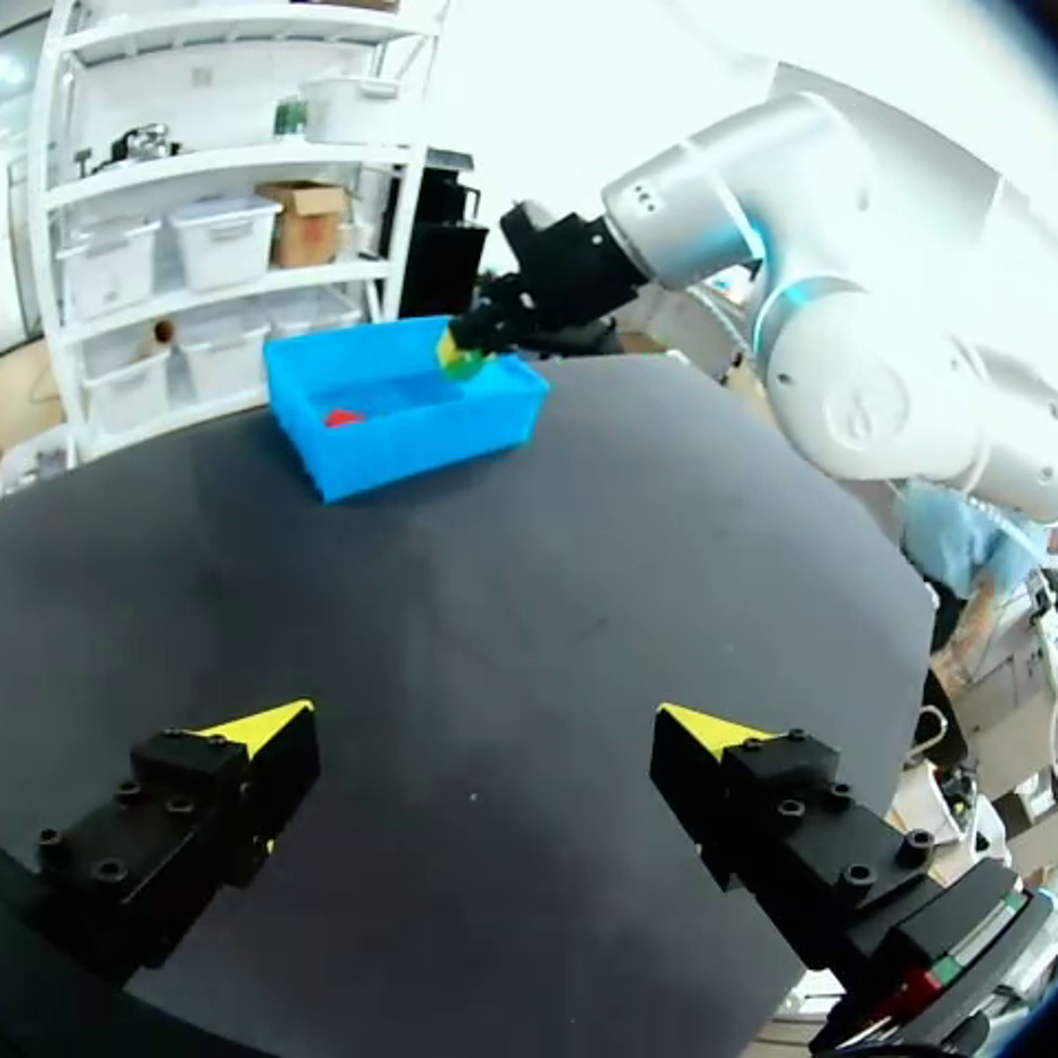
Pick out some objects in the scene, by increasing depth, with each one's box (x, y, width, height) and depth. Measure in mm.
1. blue plastic bin: [264, 317, 285, 186]; 453 mm
2. clear plastic storage box: [170, 196, 112, 95]; 916 mm
3. white metal shelf: [60, 260, 332, 84]; 944 mm
4. brown cardboard box: [256, 181, 92, 88]; 1075 mm
5. clear plastic storage box: [84, 350, 86, 84]; 1077 mm
6. white metal shelf: [86, 386, 183, 72]; 1094 mm
7. clear plastic storage box: [179, 304, 90, 95]; 1206 mm
8. clear plastic storage box: [260, 289, 104, 50]; 1424 mm

